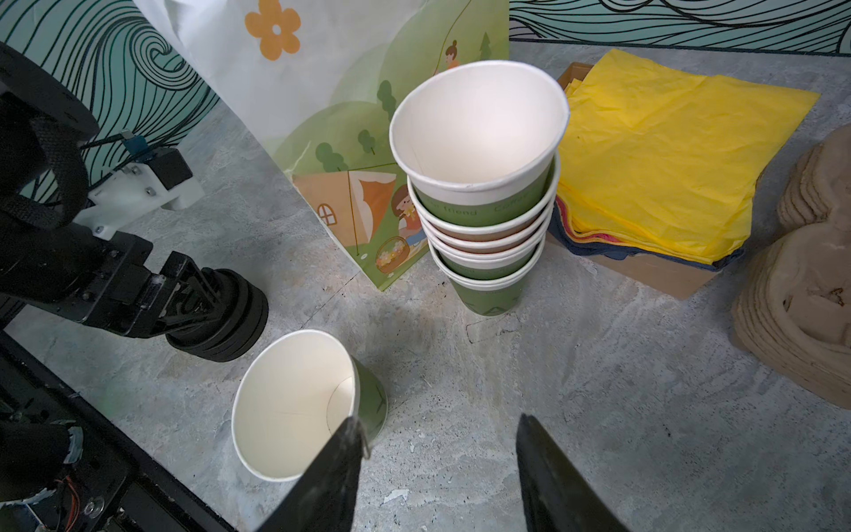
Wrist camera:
Q: Counting pixel columns from the left edge, does the green paper cup at (306, 385) sit in a higher-numbered column than the top cup at (480, 124)?
A: no
Q: Looking from the camera, where would a wedge on the green paper cup at (306, 385) stop it from drifting sideways into the top cup at (480, 124), right or left?
A: right
Q: Discarding the one that sits higher in the picture, which of the top cup at (480, 124) or the green paper cup at (306, 385) is kept?
A: the green paper cup
